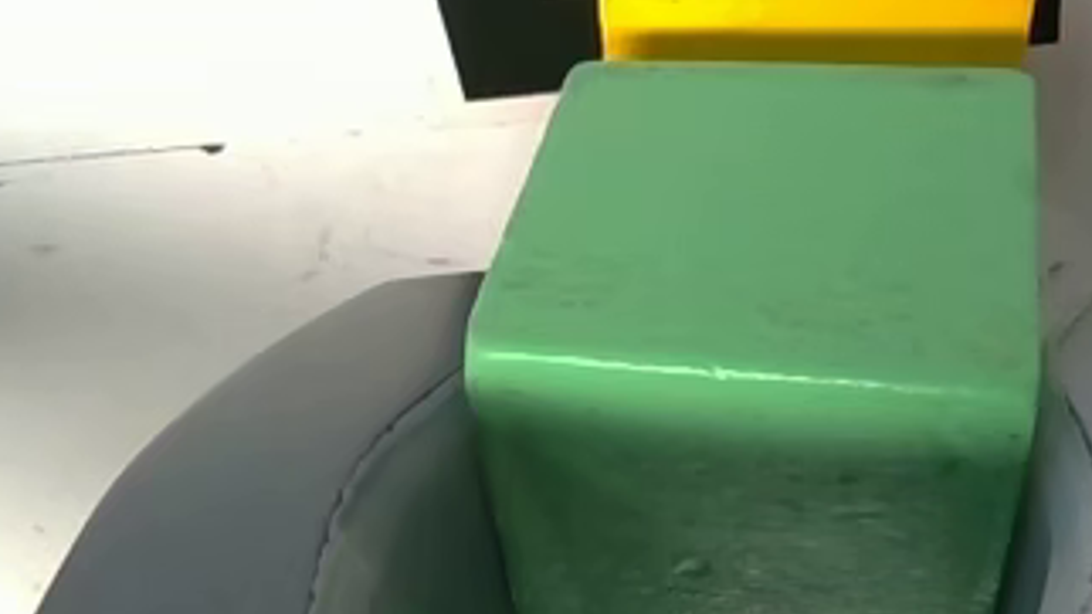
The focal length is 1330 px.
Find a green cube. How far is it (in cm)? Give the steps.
Position in the image: (754, 337)
Endpoints: (465, 368), (1034, 392)
Size in pixels = sqrt((1034 - 465)^2 + (392 - 368)^2) = 570 px
Physical size ≈ 4.0 cm
Distance from the camera = focal length * physical size / size in pixels = 1330 * 4.0 / 570 = 9.3 cm
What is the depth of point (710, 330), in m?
0.10
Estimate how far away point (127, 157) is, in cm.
25.8
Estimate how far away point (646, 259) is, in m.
0.10
